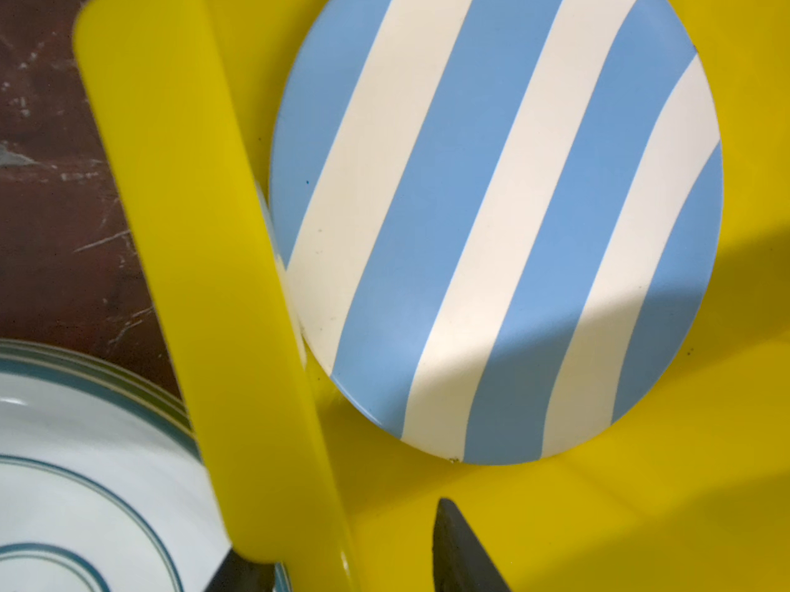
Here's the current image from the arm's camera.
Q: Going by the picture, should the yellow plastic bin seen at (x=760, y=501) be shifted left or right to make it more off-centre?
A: Right.
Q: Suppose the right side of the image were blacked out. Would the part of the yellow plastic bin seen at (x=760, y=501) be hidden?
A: Yes.
